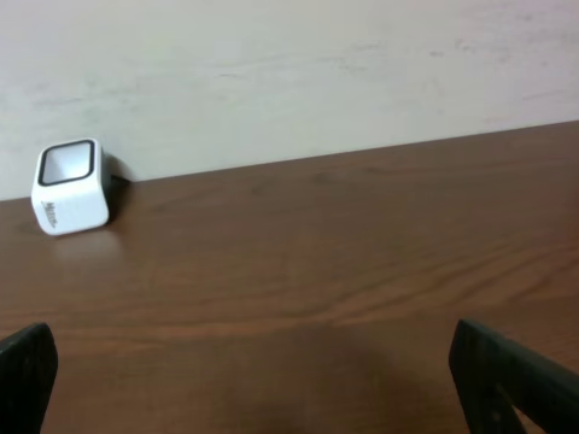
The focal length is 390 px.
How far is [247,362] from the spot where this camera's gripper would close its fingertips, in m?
0.21

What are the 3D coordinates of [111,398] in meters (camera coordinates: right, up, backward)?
(-0.127, -0.130, -0.267)

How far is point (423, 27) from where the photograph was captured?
0.53 m

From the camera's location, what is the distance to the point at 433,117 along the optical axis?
58.9cm

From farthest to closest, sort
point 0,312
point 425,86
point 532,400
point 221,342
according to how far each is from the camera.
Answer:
point 425,86
point 0,312
point 221,342
point 532,400

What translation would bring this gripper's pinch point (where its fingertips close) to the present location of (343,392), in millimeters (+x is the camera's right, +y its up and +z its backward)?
(45, -81, -167)

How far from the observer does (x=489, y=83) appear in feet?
1.89

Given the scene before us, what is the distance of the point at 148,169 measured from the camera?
57.8 centimetres

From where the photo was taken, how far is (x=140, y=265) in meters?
0.40

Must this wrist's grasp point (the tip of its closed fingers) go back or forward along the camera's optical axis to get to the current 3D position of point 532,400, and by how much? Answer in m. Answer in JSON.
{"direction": "back", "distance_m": 0.019}

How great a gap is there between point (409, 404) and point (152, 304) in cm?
22.4

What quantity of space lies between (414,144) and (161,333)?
457 millimetres

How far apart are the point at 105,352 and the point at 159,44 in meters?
0.39

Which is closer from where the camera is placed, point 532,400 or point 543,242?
point 532,400

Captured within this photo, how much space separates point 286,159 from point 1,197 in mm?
453

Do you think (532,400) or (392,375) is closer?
(532,400)

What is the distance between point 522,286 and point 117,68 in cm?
51.8

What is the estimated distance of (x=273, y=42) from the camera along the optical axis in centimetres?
51.2

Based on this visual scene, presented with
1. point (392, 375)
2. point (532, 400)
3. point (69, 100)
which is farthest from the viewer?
point (69, 100)

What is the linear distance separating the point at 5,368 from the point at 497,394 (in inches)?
3.92

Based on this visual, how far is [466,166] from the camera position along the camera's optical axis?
1.710 feet

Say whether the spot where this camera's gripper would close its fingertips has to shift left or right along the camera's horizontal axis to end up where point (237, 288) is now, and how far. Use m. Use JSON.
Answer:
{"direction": "left", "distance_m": 0.039}

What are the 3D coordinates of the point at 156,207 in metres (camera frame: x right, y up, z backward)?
(-0.178, 0.012, -0.506)

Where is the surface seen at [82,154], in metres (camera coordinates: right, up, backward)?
(-0.273, 0.082, -0.489)

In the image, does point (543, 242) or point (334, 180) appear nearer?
point (543, 242)

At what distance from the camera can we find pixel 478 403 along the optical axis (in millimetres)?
91

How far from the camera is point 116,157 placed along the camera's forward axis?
1.843ft
